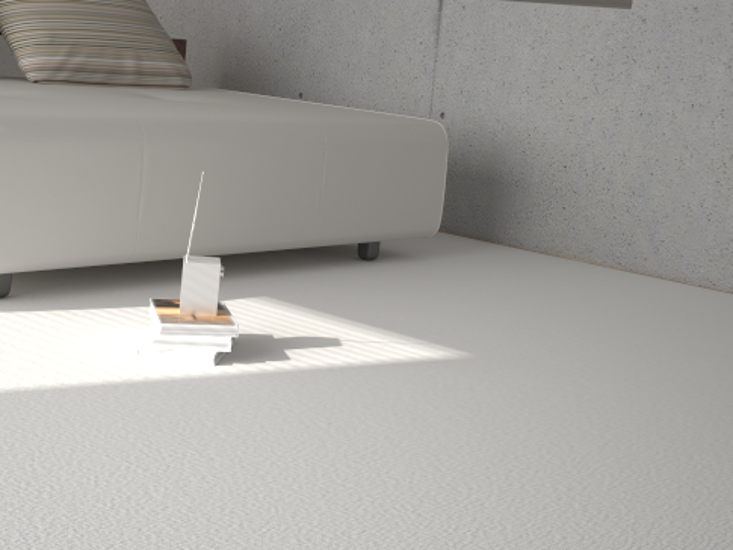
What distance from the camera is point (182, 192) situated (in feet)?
13.2

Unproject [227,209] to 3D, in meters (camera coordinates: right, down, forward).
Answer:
(-0.43, -0.21, 4.16)

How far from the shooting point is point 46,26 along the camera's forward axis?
5025mm

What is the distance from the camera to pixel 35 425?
8.69ft

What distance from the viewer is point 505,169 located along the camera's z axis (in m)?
5.55

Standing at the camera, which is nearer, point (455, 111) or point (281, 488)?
point (281, 488)

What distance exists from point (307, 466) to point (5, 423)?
60 cm

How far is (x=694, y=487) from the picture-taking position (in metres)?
2.64

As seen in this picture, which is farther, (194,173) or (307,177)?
(307,177)

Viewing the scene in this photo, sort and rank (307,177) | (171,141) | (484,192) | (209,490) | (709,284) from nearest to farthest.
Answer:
(209,490)
(171,141)
(307,177)
(709,284)
(484,192)

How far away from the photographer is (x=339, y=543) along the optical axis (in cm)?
219

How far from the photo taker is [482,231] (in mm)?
5652

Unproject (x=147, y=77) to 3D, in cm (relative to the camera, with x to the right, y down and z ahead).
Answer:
(-87, -79, 531)

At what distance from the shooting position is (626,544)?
7.56 feet

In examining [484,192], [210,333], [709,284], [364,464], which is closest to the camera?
[364,464]

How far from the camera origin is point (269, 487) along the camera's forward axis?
2422 millimetres

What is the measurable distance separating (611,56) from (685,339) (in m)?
1.56

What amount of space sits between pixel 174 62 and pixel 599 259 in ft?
6.19

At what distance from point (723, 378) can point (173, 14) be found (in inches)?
163

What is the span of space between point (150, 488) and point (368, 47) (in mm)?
3910

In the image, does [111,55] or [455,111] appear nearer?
[111,55]

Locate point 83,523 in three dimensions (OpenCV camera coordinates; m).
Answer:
(-0.45, 0.39, 2.18)

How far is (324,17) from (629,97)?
1670 mm
